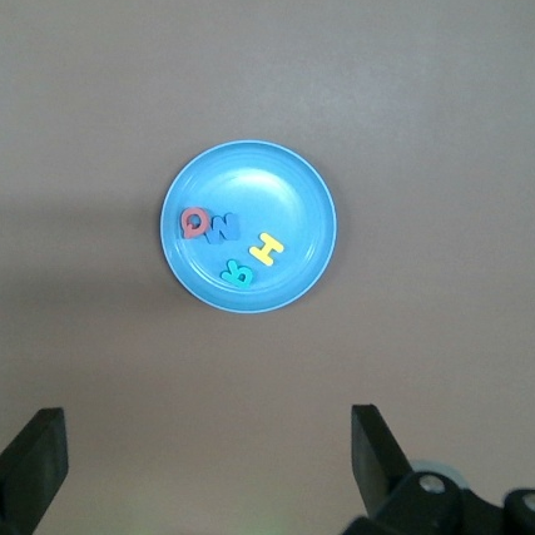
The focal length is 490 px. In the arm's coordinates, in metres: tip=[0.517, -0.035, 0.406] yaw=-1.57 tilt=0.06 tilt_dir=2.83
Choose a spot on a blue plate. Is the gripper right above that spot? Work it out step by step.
Blue plate: at (248, 216)
Where the gripper would land: (236, 227)
Error right in the image ≈ 0.014 m
Error up in the image ≈ 0.011 m
Image right, in the arm's axes = (cos(yaw), sin(yaw)) = (cos(-1.57), sin(-1.57)) = (0.001, -1.000)
Image up, in the arm's axes = (-sin(yaw), cos(yaw)) = (1.000, 0.001)
Move = error right · image right + error up · image up = 0.014 · (0.001, -1.000) + 0.011 · (1.000, 0.001) = (0.011, -0.014) m
Goal = tip + move = (0.517, -0.035) + (0.011, -0.014) = (0.528, -0.049) m
Distance to move = √(0.011² + (-0.014)²) = 0.018 m
Lined up (within 0.02 m)? 0.018 < 0.02, so yes
